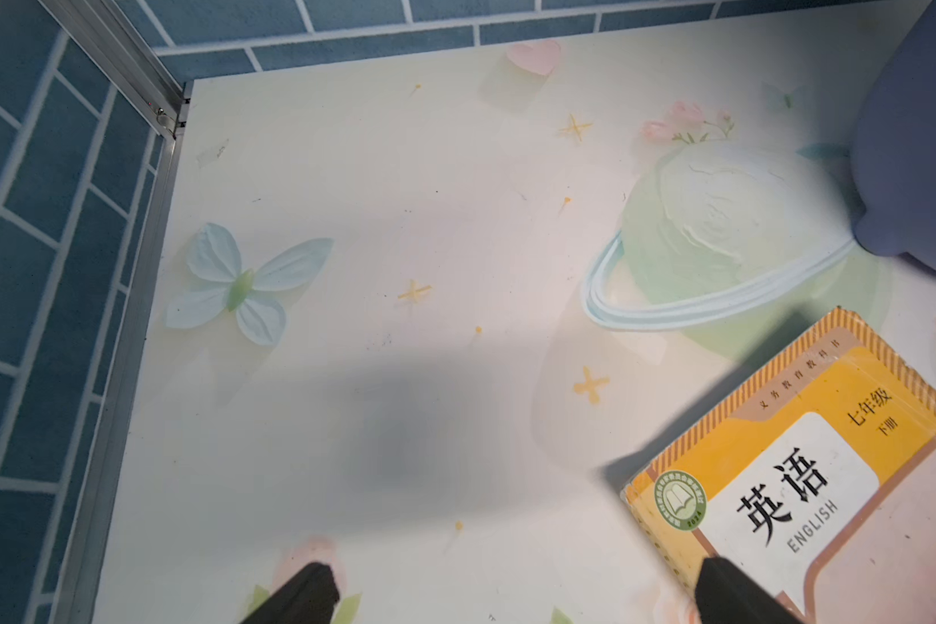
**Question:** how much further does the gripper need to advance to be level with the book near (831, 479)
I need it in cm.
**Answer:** Around 9.9 cm to go.

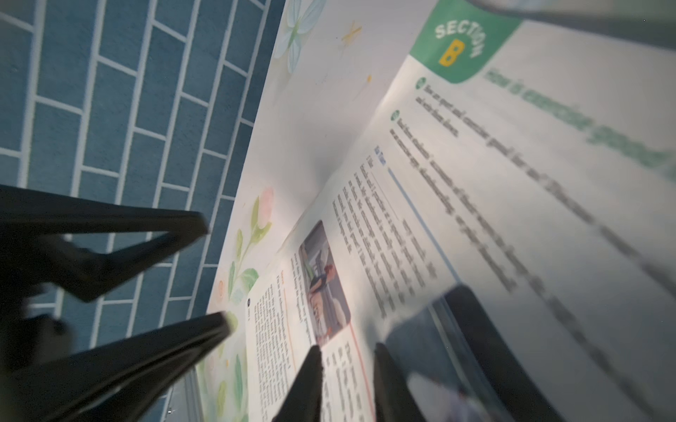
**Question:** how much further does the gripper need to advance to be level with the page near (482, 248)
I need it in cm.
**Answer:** Around 1.1 cm to go.

